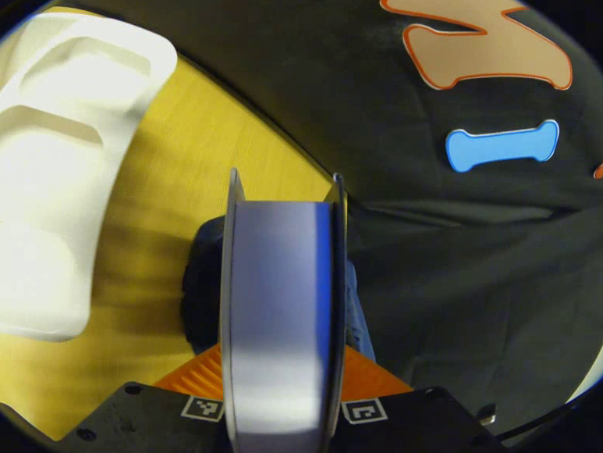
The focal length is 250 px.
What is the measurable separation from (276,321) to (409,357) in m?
0.948

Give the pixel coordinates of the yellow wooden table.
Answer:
(161, 182)

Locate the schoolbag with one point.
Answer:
(200, 284)

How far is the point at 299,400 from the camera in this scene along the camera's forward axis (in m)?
0.068

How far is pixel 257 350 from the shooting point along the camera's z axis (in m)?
0.072

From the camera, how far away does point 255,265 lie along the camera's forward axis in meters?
0.080

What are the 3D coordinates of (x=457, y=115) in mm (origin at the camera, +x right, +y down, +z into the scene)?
(265, -213, 321)

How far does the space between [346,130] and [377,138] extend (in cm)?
6.4

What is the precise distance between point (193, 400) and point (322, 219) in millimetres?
92

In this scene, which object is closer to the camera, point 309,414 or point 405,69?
point 309,414

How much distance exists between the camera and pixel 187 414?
55 millimetres

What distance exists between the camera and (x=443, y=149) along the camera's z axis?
42.4 centimetres

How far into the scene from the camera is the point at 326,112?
40.6cm

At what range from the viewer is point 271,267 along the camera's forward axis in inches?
3.19

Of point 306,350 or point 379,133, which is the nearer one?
point 306,350

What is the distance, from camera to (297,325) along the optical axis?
0.076 metres

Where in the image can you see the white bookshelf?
(36, 182)

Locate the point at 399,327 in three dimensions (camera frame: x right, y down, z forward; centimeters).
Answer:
(33.5, 38.1, 73.5)

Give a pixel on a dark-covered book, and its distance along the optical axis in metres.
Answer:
(278,315), 0.076 metres

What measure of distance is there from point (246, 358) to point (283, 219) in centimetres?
5.6

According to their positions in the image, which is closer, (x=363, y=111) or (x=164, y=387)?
(x=164, y=387)
